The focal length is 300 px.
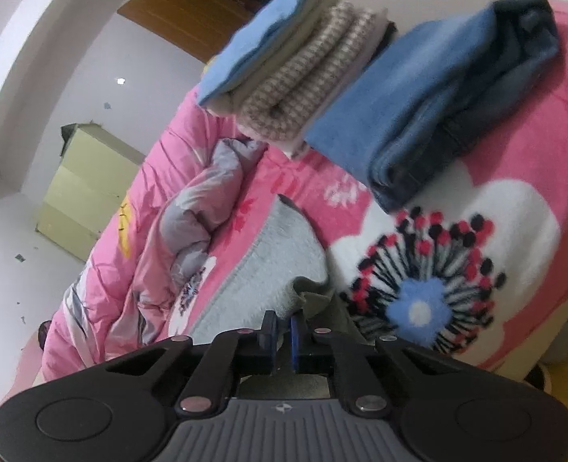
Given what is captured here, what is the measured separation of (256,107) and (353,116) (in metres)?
0.14

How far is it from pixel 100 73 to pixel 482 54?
120.04 inches

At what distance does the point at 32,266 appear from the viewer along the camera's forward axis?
1.82m

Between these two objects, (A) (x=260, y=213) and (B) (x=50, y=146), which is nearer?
(A) (x=260, y=213)

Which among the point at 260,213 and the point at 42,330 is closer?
the point at 260,213

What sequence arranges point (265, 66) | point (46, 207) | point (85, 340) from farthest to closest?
1. point (46, 207)
2. point (85, 340)
3. point (265, 66)

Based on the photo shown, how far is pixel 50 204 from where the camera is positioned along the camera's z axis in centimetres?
204.1

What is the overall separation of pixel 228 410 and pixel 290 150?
1.186 ft

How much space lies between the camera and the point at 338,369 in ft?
0.25

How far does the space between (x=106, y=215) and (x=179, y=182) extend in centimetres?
189.0

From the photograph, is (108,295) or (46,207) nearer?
(108,295)

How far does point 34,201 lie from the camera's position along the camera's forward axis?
2388 millimetres

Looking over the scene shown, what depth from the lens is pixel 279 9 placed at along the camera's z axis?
1.049 ft

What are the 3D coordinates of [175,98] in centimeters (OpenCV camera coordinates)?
(-97.3, -120.3, 240.8)

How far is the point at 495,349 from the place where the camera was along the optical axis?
17.0cm

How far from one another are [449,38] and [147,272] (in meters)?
0.77

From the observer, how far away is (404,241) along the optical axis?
0.649 feet

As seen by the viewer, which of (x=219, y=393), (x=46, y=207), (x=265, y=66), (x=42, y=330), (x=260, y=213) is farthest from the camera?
(x=46, y=207)

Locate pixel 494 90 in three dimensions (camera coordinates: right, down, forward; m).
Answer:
(0.150, -0.102, 0.158)

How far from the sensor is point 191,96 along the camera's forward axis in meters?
0.77

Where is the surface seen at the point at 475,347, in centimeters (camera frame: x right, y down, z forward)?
(13.6, 8.1, 17.0)

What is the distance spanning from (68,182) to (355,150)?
267.9 centimetres

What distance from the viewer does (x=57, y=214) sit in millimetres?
2097
